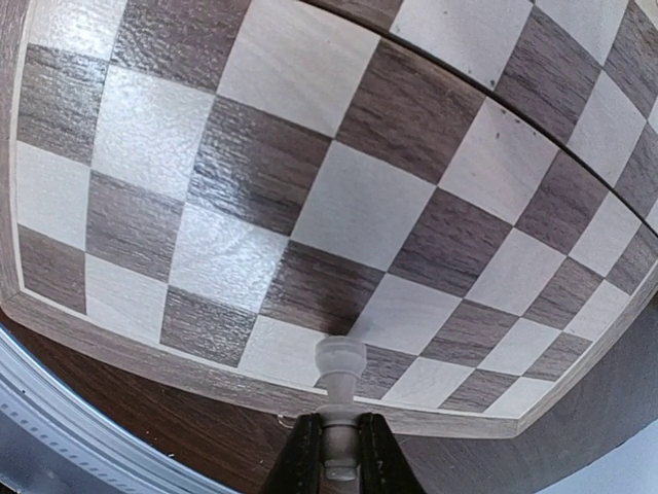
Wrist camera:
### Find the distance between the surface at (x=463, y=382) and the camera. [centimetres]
13.6 centimeters

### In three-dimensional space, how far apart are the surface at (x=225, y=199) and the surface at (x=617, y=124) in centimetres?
12.3 centimeters

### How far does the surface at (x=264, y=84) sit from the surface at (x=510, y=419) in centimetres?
19.7 centimeters

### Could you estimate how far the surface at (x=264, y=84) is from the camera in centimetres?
7.5 centimeters

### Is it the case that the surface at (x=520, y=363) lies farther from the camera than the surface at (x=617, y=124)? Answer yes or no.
yes

